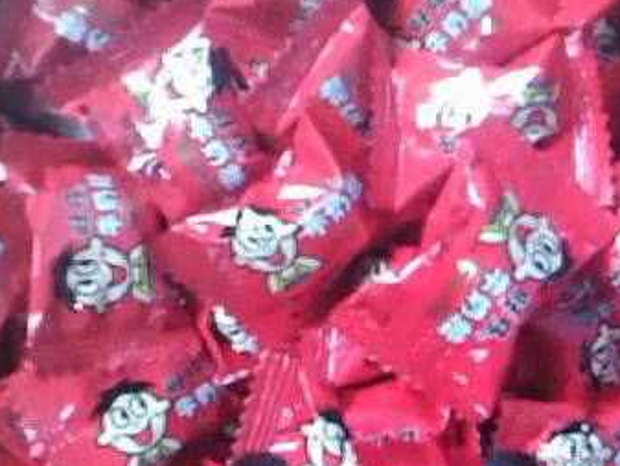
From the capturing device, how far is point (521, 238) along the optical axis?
141 millimetres

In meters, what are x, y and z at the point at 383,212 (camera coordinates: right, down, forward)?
(0.013, -0.004, 0.157)

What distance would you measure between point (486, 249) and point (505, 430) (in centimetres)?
3.0

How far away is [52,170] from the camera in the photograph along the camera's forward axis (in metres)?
0.171

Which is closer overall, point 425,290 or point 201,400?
point 425,290

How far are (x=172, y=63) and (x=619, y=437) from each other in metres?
0.101

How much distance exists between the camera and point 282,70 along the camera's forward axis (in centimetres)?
15.6

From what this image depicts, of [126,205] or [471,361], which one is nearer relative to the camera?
[471,361]

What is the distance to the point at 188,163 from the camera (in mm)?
165

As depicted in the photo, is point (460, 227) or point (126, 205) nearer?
point (460, 227)

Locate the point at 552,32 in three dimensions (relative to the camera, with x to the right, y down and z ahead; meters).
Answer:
(0.041, -0.034, 0.153)

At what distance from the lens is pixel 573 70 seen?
15.2 cm

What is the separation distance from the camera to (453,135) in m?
0.149

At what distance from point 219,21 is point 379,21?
0.094 feet

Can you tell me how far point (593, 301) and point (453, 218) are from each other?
0.036 metres

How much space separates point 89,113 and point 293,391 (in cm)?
6.2

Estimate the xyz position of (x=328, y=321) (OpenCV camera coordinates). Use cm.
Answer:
(0.3, 1.6, 16.5)

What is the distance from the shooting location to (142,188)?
0.557 ft

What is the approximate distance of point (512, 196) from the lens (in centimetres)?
14.3

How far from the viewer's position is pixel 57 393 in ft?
0.534

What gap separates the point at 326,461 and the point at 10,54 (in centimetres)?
9.1
